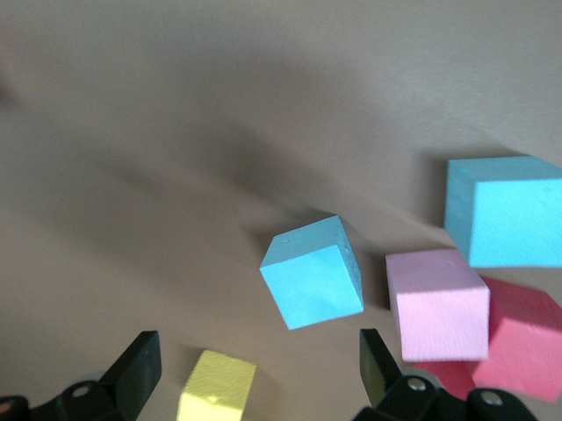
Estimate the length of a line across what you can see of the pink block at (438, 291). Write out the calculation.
True size ≈ 8.6 cm
Endpoints: (435, 250), (445, 360)
Apparent size = √((445 - 435)² + (360 - 250)²) = 110 px
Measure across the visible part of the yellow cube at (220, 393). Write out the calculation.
True size ≈ 6.0 cm
Endpoints: (186, 383), (246, 401)
Apparent size = √((246 - 186)² + (401 - 383)²) = 63 px
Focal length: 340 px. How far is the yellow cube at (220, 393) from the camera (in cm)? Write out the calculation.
Distance from the camera = focal length · true size / apparent size = 340 · 6.0 / 63 = 32.4 cm
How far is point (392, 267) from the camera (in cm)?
27.6
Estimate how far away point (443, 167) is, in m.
0.264
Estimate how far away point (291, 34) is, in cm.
24.8
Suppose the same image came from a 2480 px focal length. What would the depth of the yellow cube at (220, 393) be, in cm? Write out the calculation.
Distance from the camera = focal length · true size / apparent size = 2480 · 6.0 / 63 = 236.2 cm
